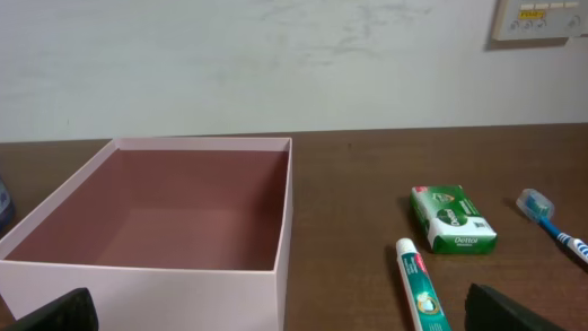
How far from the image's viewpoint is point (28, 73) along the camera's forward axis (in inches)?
22.15

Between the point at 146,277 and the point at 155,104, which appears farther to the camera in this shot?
the point at 155,104

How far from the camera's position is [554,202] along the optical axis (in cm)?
44.0

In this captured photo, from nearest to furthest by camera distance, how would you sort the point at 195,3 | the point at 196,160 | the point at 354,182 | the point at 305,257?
the point at 305,257 → the point at 196,160 → the point at 354,182 → the point at 195,3

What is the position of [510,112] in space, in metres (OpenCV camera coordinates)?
(0.366, -0.090, 0.644)

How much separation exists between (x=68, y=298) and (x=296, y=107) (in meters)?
0.553

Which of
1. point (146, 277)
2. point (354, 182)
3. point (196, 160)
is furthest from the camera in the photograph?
point (354, 182)

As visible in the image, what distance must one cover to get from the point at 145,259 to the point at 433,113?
0.510m

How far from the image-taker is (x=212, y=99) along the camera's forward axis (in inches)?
23.68

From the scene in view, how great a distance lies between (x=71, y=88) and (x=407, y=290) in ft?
1.906

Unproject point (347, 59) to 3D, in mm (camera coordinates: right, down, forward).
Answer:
(82, -166, 583)

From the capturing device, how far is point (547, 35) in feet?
1.876

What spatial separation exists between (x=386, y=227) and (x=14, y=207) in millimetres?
444

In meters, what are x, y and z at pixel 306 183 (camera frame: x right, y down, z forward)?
(0.015, 0.024, 0.481)

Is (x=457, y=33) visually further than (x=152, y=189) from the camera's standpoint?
Yes

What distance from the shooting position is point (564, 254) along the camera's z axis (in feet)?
1.186

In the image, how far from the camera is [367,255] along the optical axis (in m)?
0.359

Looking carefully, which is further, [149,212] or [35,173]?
[35,173]

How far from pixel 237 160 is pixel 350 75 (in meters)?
0.291

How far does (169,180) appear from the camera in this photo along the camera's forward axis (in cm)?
40.6

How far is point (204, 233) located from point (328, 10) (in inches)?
14.57

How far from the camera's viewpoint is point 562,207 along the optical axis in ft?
1.422

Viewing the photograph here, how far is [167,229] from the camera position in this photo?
15.49 inches
